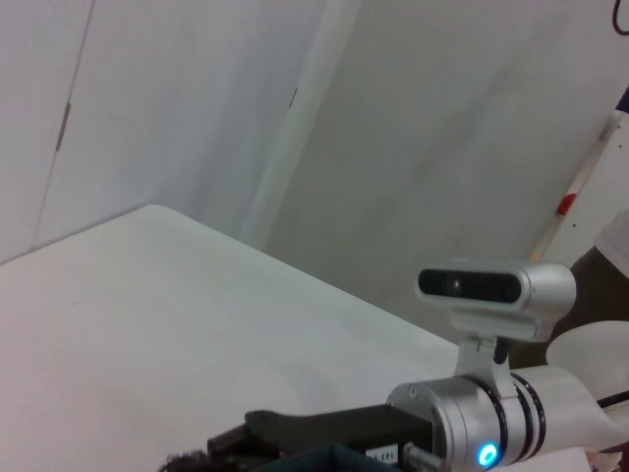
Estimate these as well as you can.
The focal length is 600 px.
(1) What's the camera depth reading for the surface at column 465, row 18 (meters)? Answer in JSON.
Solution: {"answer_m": 1.35}
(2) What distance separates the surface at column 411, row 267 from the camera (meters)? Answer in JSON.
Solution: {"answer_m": 1.56}
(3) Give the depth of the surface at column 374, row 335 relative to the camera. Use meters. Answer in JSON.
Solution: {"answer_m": 0.70}
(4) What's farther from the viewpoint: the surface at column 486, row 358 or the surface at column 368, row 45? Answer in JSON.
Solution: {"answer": "surface at column 368, row 45"}
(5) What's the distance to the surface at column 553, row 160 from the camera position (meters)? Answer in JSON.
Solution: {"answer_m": 1.46}
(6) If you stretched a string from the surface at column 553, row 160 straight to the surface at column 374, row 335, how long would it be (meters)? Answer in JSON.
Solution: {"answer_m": 0.97}
